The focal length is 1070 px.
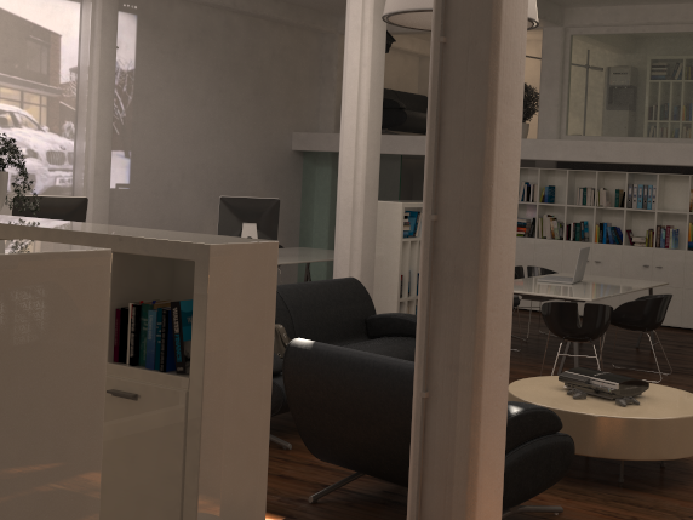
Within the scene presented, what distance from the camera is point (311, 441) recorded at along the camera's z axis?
7446 millimetres

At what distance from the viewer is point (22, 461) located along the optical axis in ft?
13.9

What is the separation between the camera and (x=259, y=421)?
18.1ft

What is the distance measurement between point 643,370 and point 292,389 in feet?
23.9

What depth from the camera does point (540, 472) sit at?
7.12m

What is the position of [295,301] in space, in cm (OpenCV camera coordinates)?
(-50, 40, 1064)

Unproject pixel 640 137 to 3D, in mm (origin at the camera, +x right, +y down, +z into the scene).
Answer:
(4993, -2075, 18035)

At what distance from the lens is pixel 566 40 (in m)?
18.7

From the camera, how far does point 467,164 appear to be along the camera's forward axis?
5.63m

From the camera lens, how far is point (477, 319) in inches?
222

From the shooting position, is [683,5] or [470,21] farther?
[683,5]

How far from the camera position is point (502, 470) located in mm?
5977

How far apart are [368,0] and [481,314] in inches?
332

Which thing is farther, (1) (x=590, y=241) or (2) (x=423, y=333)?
(1) (x=590, y=241)

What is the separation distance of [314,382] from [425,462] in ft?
4.79

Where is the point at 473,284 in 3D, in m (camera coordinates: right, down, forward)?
(0.66, 0.13, 5.64)

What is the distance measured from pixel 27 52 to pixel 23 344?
39.4 ft

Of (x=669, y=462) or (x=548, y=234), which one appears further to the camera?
(x=548, y=234)

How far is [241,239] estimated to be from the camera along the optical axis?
5.49m

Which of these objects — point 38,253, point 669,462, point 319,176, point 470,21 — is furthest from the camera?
point 319,176

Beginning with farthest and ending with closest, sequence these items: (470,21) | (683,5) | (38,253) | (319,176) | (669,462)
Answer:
(319,176) → (683,5) → (669,462) → (470,21) → (38,253)

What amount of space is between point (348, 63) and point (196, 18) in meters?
5.61

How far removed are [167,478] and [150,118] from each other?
12.9m
